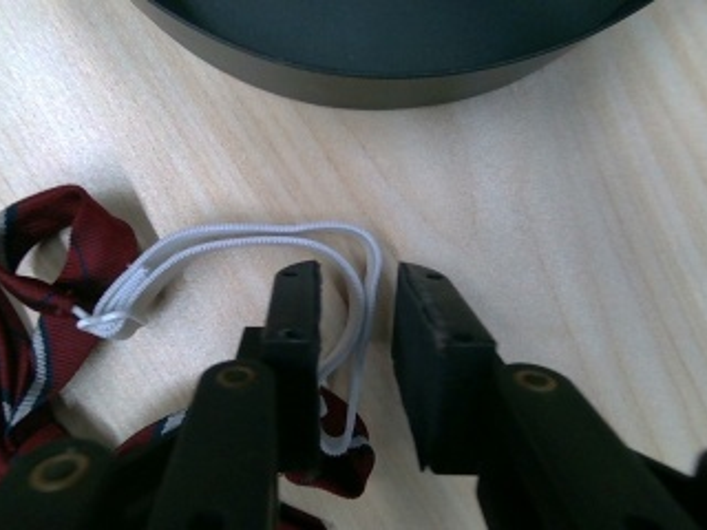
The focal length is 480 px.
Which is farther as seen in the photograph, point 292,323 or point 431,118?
point 431,118

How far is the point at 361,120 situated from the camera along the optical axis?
0.365 ft

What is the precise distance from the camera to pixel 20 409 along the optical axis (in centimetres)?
10.8

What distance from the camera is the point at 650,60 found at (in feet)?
0.378

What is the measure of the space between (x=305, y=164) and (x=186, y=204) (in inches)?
1.16

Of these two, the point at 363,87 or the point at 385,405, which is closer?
the point at 363,87

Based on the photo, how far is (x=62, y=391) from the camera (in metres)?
0.113

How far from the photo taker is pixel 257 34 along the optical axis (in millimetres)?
105

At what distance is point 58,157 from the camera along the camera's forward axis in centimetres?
10.6

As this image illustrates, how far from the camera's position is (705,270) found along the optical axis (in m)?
0.123

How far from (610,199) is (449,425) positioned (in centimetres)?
7.5

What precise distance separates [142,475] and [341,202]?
7.2cm

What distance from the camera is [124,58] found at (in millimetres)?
105

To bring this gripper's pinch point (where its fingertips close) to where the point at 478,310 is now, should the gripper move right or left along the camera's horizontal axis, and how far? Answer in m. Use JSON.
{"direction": "right", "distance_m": 0.032}

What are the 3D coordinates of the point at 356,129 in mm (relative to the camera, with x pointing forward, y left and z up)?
(111, -1, 31)

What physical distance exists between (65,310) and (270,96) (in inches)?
2.68

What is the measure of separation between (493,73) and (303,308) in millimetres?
53

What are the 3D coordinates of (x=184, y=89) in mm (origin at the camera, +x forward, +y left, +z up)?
(107, 39, 40)

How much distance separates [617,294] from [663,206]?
0.023 m

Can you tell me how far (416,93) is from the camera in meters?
0.095

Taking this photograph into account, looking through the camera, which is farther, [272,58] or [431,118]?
[431,118]

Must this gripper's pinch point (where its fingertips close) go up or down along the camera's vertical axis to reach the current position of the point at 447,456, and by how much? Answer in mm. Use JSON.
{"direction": "down", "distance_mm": 23}

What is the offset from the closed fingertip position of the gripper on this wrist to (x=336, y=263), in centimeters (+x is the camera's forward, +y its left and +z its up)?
(0.2, 0.2, 0.7)

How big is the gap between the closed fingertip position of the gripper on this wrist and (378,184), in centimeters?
2.6

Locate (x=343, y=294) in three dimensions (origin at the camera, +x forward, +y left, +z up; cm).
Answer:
(11.7, 0.3, -0.7)
